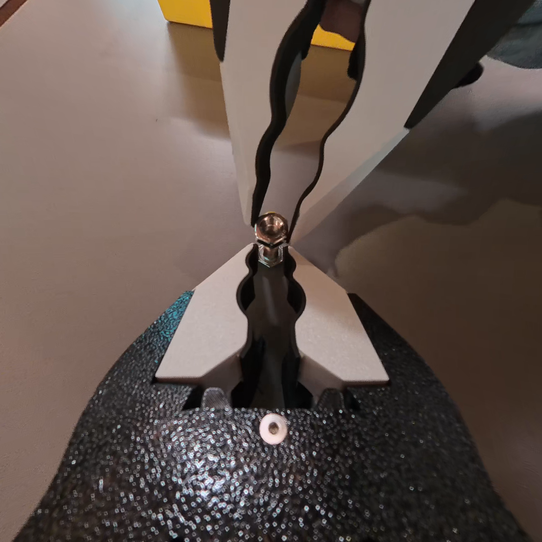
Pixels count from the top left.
delta depth pixel (534, 535) vs pixel (199, 390)? [millimeters] Return JSON.

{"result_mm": 48}

how far pixel (149, 218) from pixel (191, 161)
[millimeters] Return JSON.

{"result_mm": 58}

Quick one: depth of pixel (149, 218)? [millimeters] Return JSON.

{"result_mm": 164}

distance from camera to pixel (191, 161)? [millimeters] Return JSON.

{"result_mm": 182}

